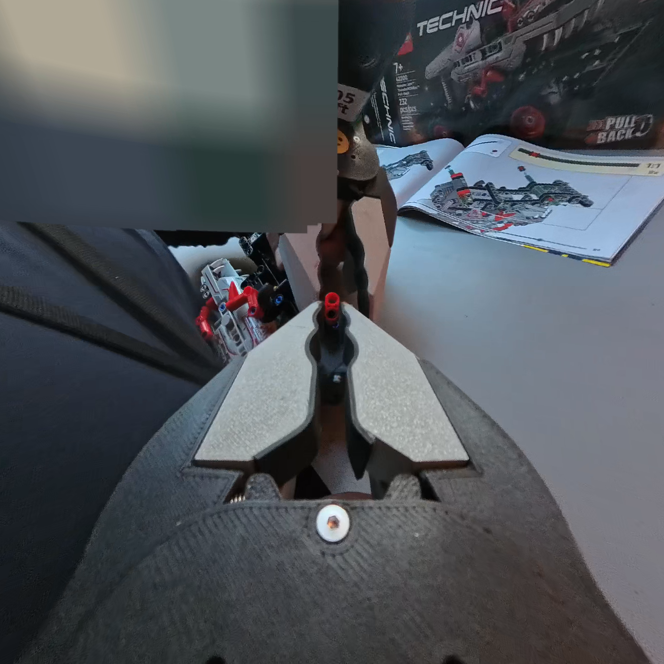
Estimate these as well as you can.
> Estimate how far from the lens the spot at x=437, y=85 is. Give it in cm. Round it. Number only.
31
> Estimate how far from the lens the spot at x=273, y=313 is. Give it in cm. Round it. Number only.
19
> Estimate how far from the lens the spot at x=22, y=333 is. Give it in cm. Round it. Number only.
11
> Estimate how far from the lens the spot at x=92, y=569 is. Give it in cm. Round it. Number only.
5
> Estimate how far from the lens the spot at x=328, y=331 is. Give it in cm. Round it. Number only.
13
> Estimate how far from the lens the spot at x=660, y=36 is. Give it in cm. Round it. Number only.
19
